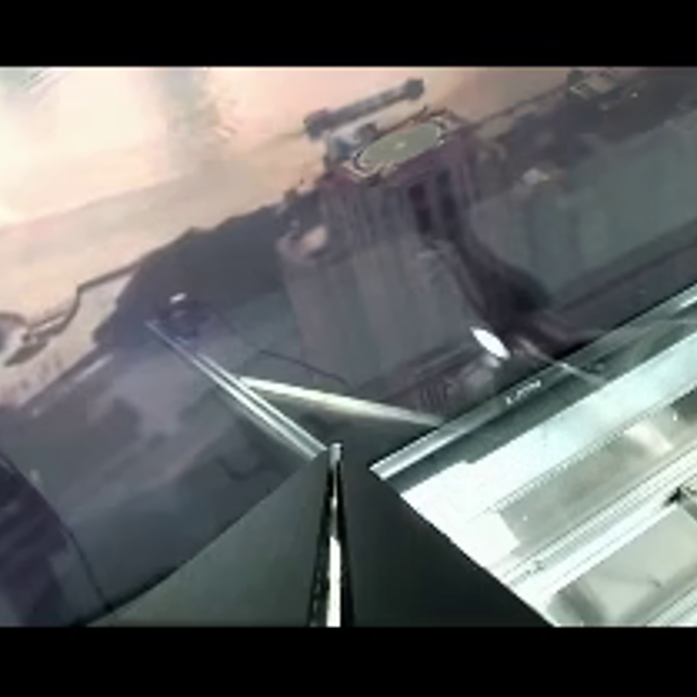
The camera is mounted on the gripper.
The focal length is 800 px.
Query: Who's closer to the camera, pixel column 551, row 285 or pixel column 38, row 591?
Result: pixel column 38, row 591
Query: Distance of pixel column 201, row 235 relative to pixel column 398, row 288?
Result: 12.3 cm
Query: What distance separates pixel column 398, row 288 from the camera?
Result: 46.5 cm
Query: Guess how far pixel column 345, row 181 is from the lens.
Result: 43.2 cm
Query: Judge whether pixel column 201, row 235 lies more than 20 cm away from the camera.
Result: yes
Query: What depth would a depth sensor at the camera report for pixel column 231, row 125?
Result: 39.4 cm
Query: how far is pixel column 345, row 181 from pixel column 38, row 591 in real life
Result: 26.8 cm
